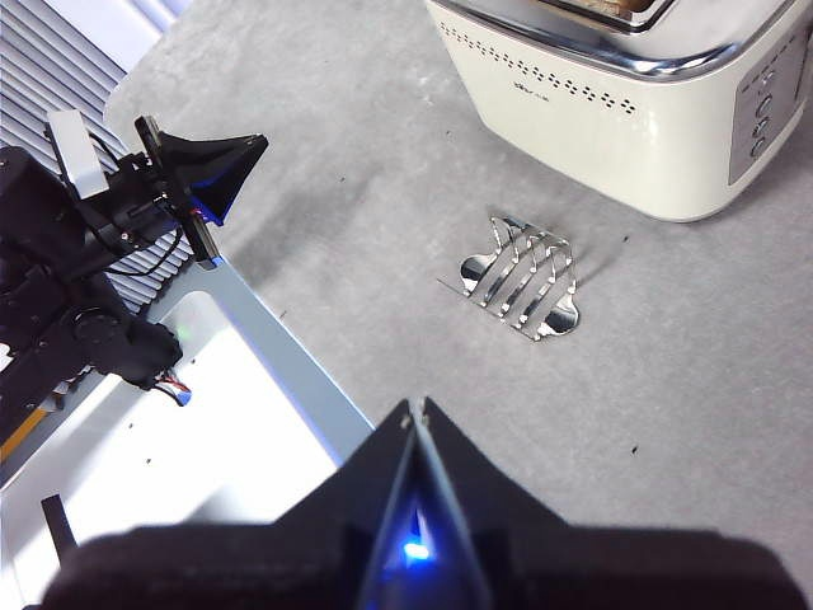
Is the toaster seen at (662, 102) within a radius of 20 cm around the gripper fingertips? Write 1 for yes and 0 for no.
0
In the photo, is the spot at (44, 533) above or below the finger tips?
below
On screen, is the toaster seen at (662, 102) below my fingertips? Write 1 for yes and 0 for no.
0
